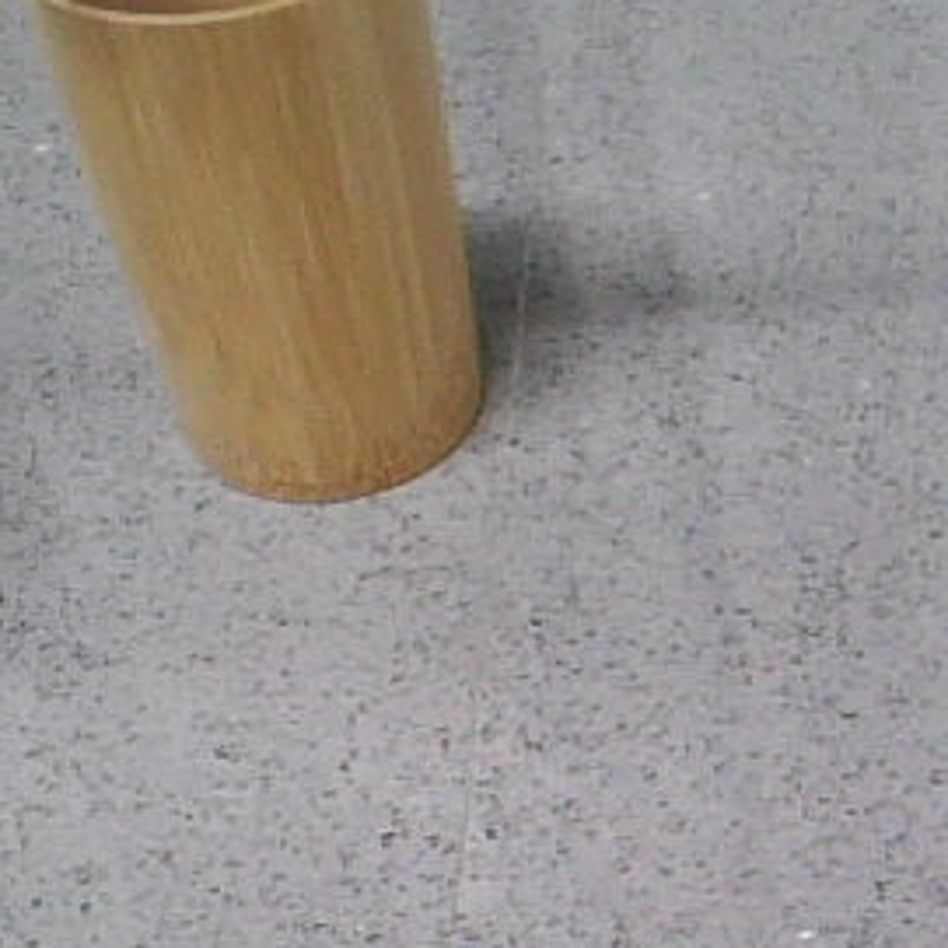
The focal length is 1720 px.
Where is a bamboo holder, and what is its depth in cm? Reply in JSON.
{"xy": [253, 92], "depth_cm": 34.4}
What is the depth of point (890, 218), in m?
0.500
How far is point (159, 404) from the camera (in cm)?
46.1
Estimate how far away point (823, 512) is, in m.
0.425
